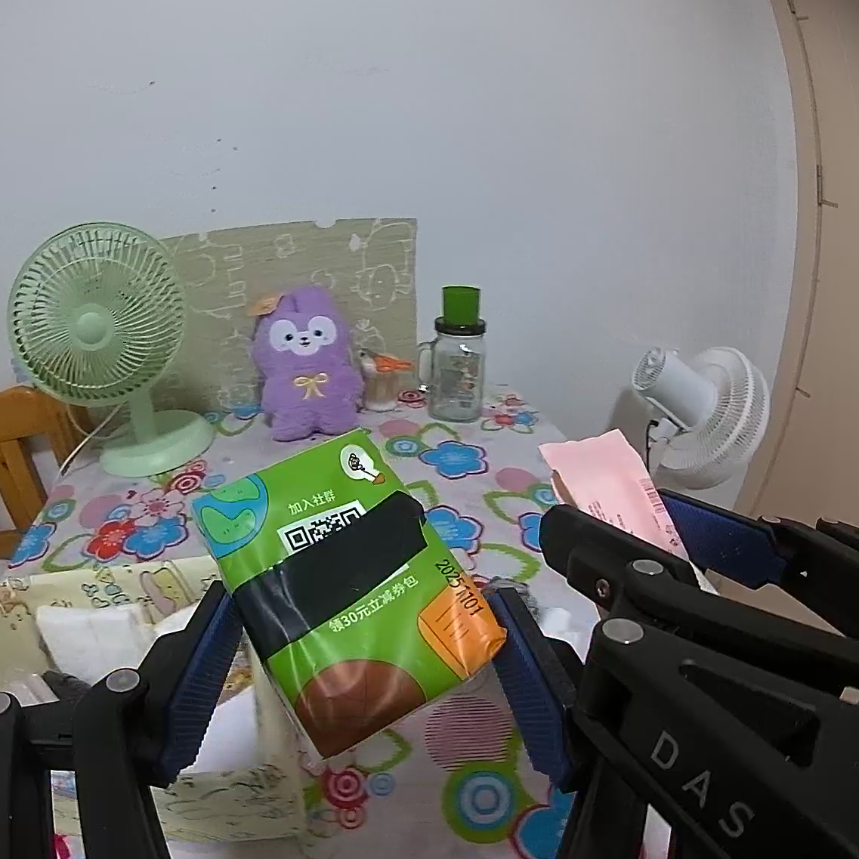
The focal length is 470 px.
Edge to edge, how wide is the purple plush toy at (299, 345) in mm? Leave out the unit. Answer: 122
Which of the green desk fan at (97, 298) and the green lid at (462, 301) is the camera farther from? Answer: green lid
